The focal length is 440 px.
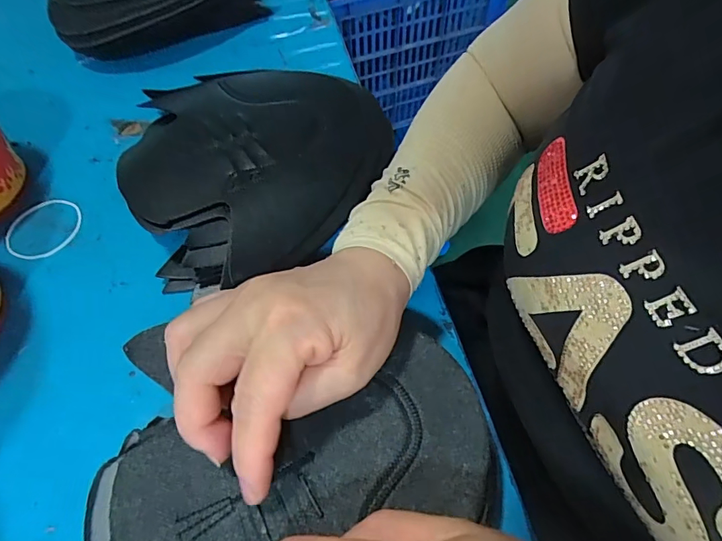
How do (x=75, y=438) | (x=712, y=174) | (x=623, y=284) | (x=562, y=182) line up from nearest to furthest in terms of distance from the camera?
(x=712, y=174)
(x=623, y=284)
(x=562, y=182)
(x=75, y=438)

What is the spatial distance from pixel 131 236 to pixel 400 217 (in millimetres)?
210

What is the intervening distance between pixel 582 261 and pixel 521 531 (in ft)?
0.471

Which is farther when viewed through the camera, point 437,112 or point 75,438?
point 437,112

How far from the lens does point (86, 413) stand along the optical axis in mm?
268

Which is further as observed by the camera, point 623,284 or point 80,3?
point 80,3

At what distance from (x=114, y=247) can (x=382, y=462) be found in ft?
0.821

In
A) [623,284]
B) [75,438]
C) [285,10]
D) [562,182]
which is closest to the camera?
[623,284]

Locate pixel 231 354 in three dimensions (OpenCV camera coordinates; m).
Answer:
(-0.056, 0.037, 0.193)

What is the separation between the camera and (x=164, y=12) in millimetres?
415

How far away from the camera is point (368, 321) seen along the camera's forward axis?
20.0 cm

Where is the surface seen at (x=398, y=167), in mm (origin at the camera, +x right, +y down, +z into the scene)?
(24, -64, 272)

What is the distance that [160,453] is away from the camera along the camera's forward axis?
21.4cm

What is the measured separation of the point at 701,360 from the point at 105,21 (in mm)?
513

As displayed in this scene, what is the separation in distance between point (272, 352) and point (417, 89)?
0.863m

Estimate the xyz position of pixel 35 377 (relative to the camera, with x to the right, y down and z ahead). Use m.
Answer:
(-0.204, 0.067, 0.281)

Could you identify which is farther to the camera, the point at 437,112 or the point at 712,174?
the point at 437,112

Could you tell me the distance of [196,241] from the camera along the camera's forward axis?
0.959 ft

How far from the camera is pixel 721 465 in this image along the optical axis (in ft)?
0.498

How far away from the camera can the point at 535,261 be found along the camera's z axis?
203 millimetres

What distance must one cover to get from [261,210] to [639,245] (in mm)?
222

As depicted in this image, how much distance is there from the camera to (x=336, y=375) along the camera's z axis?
0.198m

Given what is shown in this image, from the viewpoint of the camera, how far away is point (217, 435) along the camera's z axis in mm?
194
